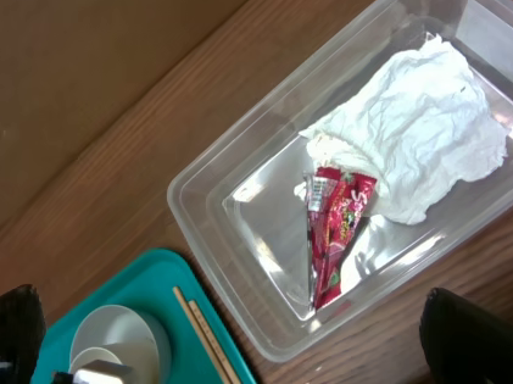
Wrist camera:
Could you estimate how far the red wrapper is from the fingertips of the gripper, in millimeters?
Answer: 289
